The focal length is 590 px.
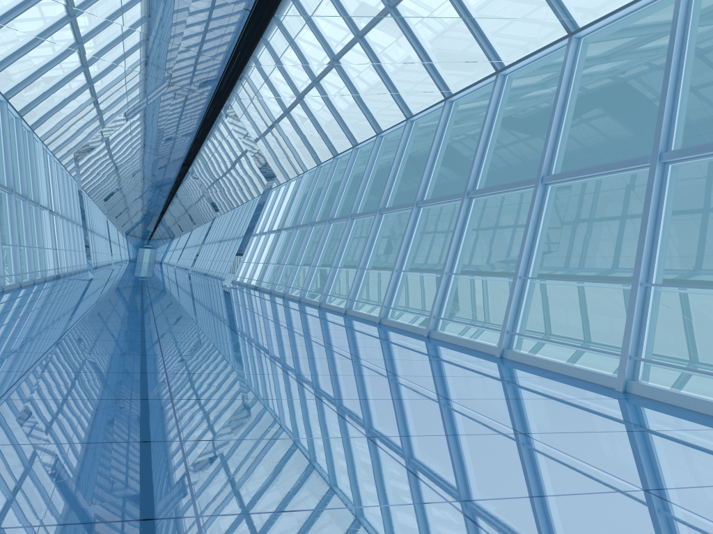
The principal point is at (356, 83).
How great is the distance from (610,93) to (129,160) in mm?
41110

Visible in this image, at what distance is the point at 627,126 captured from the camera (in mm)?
48407

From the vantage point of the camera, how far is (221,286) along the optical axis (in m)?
22.0

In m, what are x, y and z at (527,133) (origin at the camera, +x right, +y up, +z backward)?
(12.69, -3.74, -43.76)

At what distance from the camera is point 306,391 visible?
4.38m

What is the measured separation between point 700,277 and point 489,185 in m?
21.0

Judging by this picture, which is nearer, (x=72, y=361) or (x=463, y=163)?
(x=72, y=361)

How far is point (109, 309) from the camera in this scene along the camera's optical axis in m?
9.97

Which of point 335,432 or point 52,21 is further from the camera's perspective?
point 52,21

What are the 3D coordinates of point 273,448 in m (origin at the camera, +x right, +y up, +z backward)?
(-0.42, -1.84, -2.97)

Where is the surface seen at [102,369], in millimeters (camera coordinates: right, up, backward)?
(-2024, -2284, -4701)

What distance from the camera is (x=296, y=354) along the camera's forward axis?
6189 millimetres

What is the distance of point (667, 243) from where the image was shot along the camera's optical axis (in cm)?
4621

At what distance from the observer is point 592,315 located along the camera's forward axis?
4155 cm

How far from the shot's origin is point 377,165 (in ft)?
115

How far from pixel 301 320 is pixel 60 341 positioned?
488cm

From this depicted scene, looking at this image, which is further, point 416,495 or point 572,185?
point 572,185

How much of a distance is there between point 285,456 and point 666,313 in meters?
50.3

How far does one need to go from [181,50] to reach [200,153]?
7769mm

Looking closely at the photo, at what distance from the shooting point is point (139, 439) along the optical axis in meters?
2.98

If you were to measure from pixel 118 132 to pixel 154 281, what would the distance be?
952cm

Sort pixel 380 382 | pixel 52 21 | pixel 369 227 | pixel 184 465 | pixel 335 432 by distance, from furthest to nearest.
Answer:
1. pixel 369 227
2. pixel 52 21
3. pixel 380 382
4. pixel 335 432
5. pixel 184 465

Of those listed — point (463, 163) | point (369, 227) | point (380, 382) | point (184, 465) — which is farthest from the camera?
point (463, 163)
